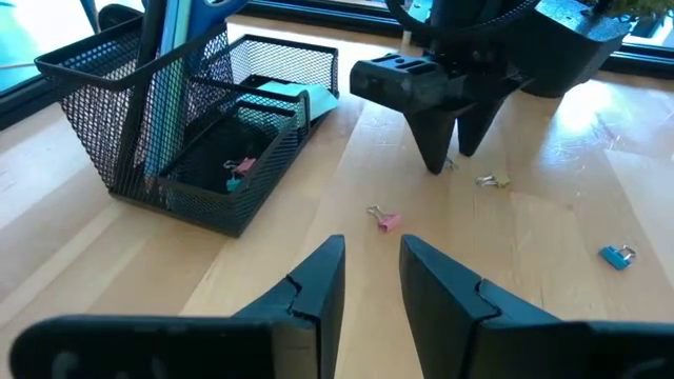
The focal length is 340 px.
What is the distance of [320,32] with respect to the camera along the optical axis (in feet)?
1.630

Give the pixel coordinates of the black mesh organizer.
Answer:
(158,180)

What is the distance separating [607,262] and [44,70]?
354 mm

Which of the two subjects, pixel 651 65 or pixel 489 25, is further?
pixel 651 65

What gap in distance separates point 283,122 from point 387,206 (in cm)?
10.6

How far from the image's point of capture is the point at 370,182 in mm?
273

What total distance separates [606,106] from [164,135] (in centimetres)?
44.8

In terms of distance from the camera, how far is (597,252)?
23.0cm

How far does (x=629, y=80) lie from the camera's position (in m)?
0.432

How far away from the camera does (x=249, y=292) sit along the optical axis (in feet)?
0.646

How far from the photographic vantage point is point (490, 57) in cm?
22.4

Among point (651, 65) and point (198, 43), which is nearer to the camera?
point (198, 43)

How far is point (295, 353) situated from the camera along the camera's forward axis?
40 millimetres

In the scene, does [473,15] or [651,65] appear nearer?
[473,15]

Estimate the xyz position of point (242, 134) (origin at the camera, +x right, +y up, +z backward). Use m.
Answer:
(-0.083, 0.050, -0.292)

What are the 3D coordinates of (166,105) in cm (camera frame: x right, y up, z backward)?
(-10.7, 5.4, -20.9)

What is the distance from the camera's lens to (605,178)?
288mm

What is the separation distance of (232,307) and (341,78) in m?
0.299
